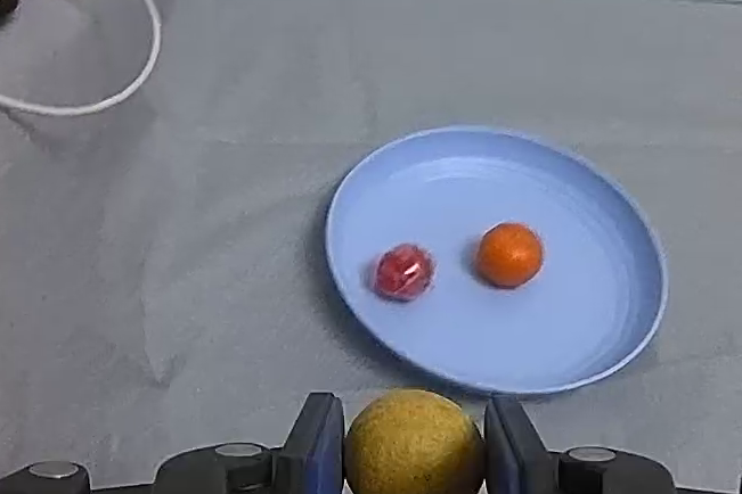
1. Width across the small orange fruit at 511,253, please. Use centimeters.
Roughly 3.9 cm.
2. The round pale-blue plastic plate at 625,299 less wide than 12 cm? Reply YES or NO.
NO.
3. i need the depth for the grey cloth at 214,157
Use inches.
The depth is 20.6 in.
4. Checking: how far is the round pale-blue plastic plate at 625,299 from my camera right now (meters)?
I'd estimate 0.484 m.
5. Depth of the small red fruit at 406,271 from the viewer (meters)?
It's 0.457 m away.
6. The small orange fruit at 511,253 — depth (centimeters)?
Roughly 47.4 cm from the viewpoint.
